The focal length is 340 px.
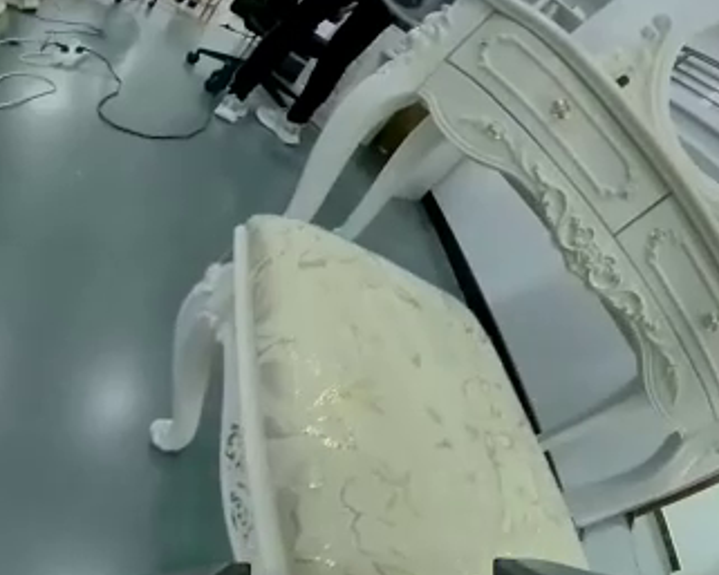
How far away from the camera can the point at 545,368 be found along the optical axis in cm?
122.5

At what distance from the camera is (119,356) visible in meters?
0.502

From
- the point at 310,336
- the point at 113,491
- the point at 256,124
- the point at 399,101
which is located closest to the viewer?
the point at 310,336

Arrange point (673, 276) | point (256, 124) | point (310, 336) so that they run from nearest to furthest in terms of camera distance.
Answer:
1. point (310, 336)
2. point (673, 276)
3. point (256, 124)

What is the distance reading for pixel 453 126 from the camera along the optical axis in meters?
0.552

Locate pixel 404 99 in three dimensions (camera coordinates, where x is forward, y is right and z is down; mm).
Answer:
(612, 74, -343)

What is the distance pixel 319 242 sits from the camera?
0.811ft

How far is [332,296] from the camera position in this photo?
21.2 cm

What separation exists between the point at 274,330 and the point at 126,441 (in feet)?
1.414

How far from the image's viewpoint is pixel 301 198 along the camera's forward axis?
2.475 ft

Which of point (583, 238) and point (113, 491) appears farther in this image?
point (583, 238)

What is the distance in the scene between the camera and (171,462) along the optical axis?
42.6 centimetres

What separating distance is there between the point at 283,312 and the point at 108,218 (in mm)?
759

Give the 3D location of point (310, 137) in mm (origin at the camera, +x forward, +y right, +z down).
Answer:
(1919, -272, -835)

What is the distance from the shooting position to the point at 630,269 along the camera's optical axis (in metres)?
0.464

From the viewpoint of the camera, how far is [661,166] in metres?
0.420

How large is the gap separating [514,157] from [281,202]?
2.774 feet

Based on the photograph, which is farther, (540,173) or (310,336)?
(540,173)

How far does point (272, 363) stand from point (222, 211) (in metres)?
0.913

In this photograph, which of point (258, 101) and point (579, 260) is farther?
point (258, 101)

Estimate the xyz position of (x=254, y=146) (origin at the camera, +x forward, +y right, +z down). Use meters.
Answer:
(1.415, -0.427, -0.591)

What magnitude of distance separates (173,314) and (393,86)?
573mm

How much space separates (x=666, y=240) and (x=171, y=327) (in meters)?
0.858
